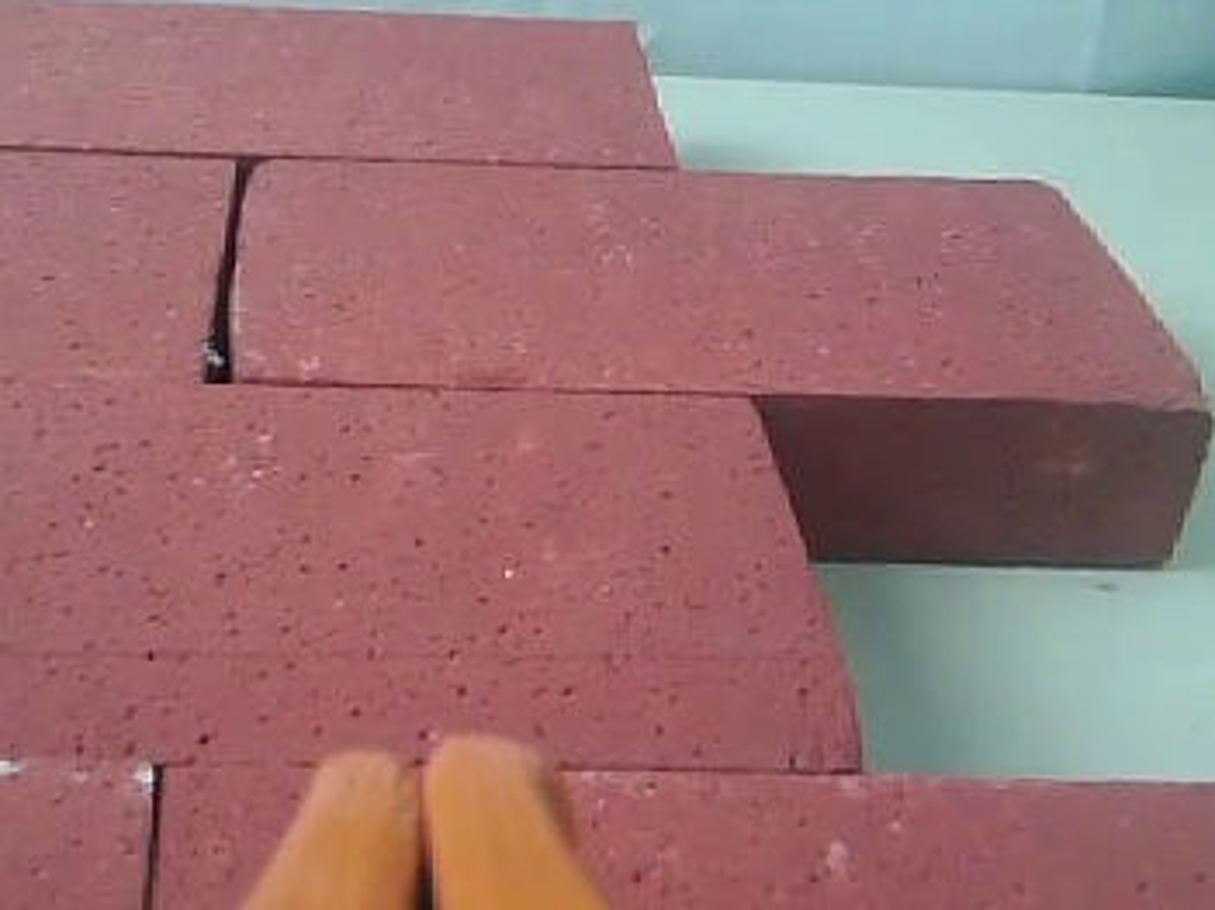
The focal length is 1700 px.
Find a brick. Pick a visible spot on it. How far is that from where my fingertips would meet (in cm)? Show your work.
Where the fingertips would meet: pixel (429, 874), depth ≈ 12.0 cm
Brick: pixel (977, 399), depth ≈ 39.8 cm
Ahead = object depth - fingertip depth = 39.8 - 12.0 = 27.8 cm
Right of the fingertips ≈ 12.7 cm
Down from the fingertips ≈ -3.7 cm
Distance = sqrt(ahead^2 + right^2 + down^2) = sqrt(27.8^2 + 12.7^2 + (-3.7)^2) = 30.8 cm
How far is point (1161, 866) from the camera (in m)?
0.281
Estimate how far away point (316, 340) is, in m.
0.407
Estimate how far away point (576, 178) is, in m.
0.486
